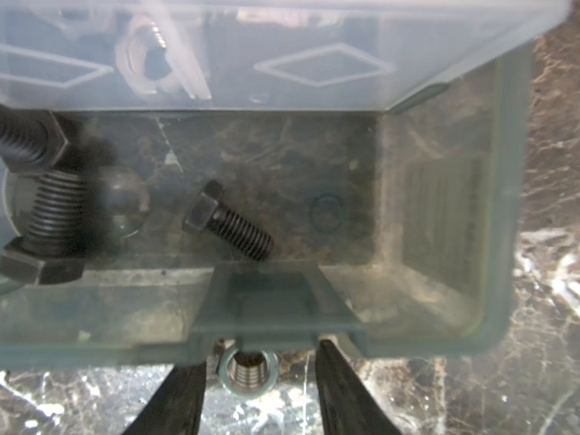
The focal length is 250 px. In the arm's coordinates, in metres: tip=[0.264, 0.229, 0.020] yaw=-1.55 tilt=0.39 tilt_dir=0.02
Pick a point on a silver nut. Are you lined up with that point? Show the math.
Silver nut: at (249, 372)
Spot straight below the gripper: (259, 355)
Gap right in the picture ≈ -0.003 m
Gap up in the picture ≈ -0.010 m
Picture right, in the arm's axes = (cos(yaw), sin(yaw)) = (cos(-1.55), sin(-1.55)) = (0.021, -1.000)
Picture up, in the arm's axes = (-sin(yaw), cos(yaw)) = (1.000, 0.021)
Move = gap right × picture right + gap up × picture up = -0.003 × (0.021, -1.000) + (-0.010) × (1.000, 0.021) = (-0.010, 0.003) m
Goal = tip + move = (0.264, 0.229) + (-0.010, 0.003) = (0.254, 0.232) m
Distance to move = √((-0.010)² + 0.003²) = 0.010 m
Lined up (within 0.02 m)? 0.010 < 0.02, so yes
